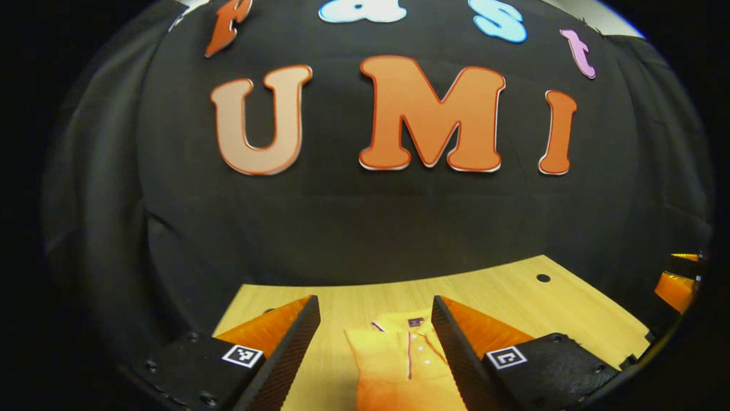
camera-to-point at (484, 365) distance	60mm
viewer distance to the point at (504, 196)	587mm
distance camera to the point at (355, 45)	429mm
